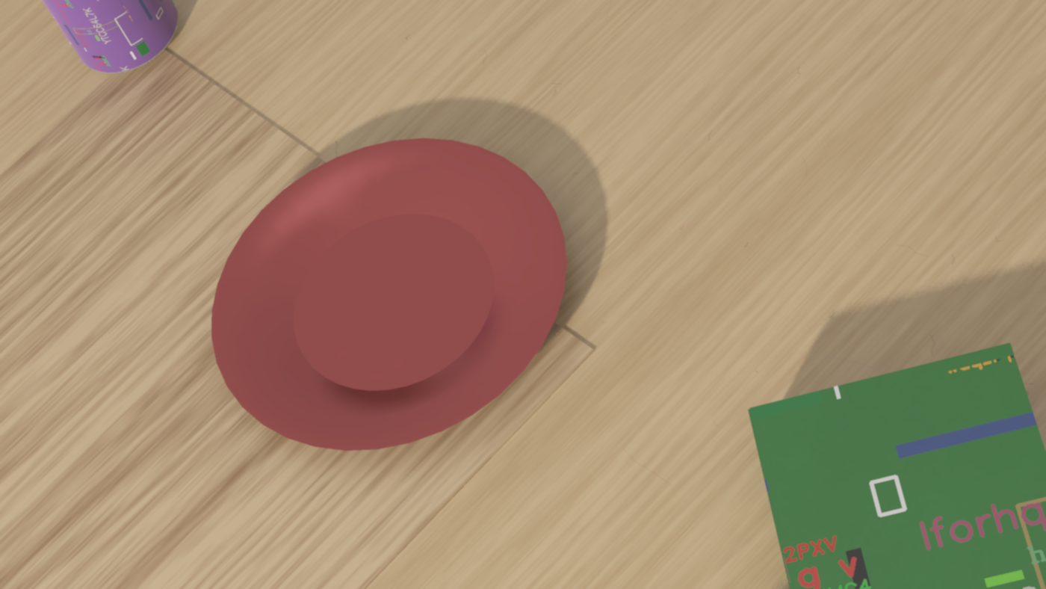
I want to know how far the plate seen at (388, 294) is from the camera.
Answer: Its depth is about 1.13 m.
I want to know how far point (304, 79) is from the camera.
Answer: Its depth is about 1.24 m.
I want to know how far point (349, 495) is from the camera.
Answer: Its depth is about 1.07 m.
